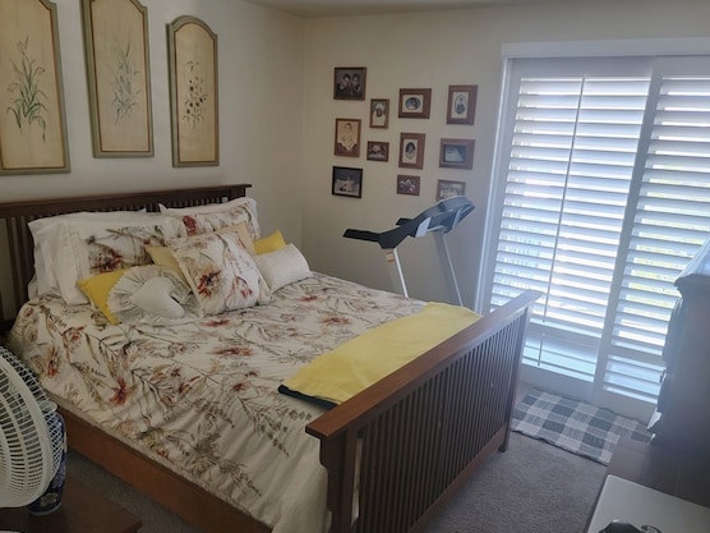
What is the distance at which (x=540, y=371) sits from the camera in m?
3.38

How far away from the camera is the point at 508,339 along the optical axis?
2.47m

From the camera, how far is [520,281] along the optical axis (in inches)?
132

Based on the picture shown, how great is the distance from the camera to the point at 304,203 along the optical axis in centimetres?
422

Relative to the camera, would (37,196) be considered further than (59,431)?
Yes

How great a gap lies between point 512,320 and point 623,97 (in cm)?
142

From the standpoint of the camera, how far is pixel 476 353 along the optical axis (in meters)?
2.15

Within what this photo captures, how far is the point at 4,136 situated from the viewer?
2.49 metres

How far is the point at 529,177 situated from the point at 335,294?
1.36 meters

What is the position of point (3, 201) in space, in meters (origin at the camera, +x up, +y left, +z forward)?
(0.31, 1.65, 2.54)

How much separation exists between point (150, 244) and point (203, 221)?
36 centimetres

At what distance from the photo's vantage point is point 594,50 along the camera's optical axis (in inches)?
113

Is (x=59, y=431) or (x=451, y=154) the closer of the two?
(x=59, y=431)

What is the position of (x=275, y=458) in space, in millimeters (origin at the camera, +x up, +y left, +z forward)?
(-624, 260, 1735)

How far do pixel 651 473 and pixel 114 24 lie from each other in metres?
3.06

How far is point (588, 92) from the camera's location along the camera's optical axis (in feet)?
9.65

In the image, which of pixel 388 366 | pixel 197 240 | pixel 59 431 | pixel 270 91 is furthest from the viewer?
pixel 270 91

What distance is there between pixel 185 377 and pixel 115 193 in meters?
1.45

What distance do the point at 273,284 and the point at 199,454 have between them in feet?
3.87

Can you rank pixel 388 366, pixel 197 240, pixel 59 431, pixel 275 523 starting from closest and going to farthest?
1. pixel 59 431
2. pixel 275 523
3. pixel 388 366
4. pixel 197 240

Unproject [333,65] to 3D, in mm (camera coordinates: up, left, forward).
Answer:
(1427, 150, 3853)

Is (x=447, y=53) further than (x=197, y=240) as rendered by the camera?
Yes

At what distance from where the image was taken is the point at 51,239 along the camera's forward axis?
2.51 metres
